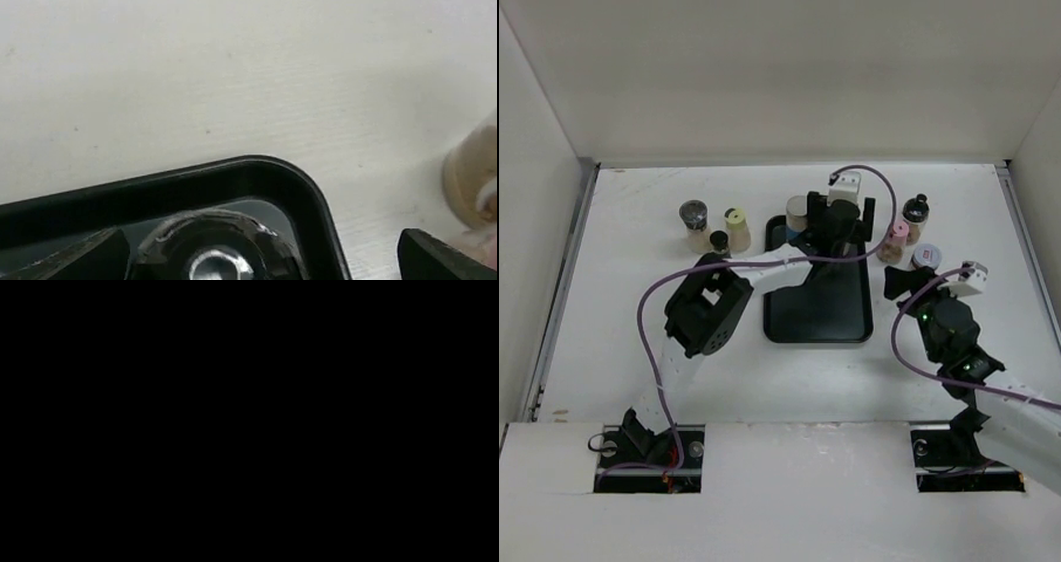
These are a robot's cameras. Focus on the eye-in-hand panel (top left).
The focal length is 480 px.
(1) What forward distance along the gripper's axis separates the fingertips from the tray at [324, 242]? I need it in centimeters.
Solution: 5.4 cm
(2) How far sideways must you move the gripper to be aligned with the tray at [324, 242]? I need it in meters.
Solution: right by 0.030 m
